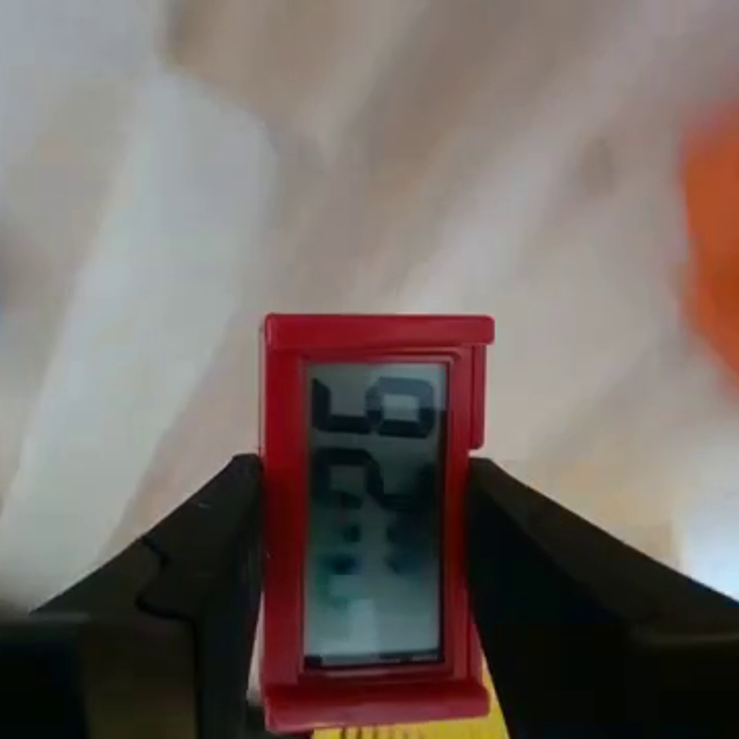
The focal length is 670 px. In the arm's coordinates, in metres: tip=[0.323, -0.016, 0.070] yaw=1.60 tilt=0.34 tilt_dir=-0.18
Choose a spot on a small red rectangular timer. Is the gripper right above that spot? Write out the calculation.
Small red rectangular timer: pixel (374, 512)
Where the gripper would land: (362, 488)
Error right in the image ≈ 0.001 m
Error up in the image ≈ 0.005 m (as if seen from straight overhead; perspective puts the point's pixel below the landing spot)
Image right, in the arm's axes = (cos(yaw), sin(yaw)) = (cos(1.60), sin(1.60)) = (-0.029, 1.000)
Image up, in the arm's axes = (-sin(yaw), cos(yaw)) = (-1.000, -0.029)
Move = error right * image right + error up * image up = 0.001 * (-0.029, 1.000) + 0.005 * (-1.000, -0.029) = (-0.005, 0.001) m
Goal = tip + move = (0.323, -0.016) + (-0.005, 0.001) = (0.318, -0.015) m
Length of the move = sqrt((-0.005)^2 + 0.001^2) = 0.005 m
Lined up (within 0.02 m)? 0.005 < 0.02, so yes
